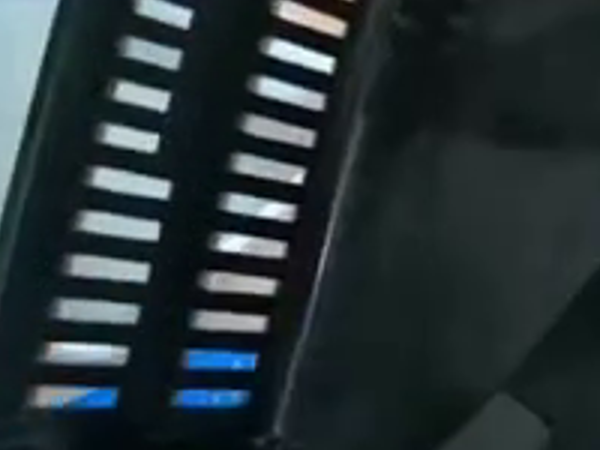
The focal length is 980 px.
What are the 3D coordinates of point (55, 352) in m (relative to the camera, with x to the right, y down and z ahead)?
(-0.039, 0.021, 0.177)

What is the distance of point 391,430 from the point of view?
0.179 metres

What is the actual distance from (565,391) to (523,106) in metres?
0.105

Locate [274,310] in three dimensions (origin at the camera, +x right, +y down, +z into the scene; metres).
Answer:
(-0.004, 0.016, 0.192)

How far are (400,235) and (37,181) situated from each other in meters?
0.062

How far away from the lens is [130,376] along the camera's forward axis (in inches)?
7.18

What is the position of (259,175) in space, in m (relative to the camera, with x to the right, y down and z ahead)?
(-0.006, -0.009, 0.188)

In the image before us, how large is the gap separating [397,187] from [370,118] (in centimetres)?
1.6

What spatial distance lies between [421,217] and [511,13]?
1.64 inches

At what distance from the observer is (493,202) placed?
17.2cm

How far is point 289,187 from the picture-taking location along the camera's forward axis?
190 millimetres

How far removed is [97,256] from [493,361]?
0.069m

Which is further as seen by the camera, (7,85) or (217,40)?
(7,85)

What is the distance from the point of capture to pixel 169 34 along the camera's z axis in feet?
0.579

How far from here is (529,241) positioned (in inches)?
6.54

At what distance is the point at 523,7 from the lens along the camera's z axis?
17.5 cm

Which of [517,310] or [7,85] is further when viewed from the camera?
[7,85]

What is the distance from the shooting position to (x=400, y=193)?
0.185 meters

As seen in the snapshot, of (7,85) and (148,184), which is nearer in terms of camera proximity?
(148,184)

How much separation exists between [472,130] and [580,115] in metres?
0.021

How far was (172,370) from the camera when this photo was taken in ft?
0.609
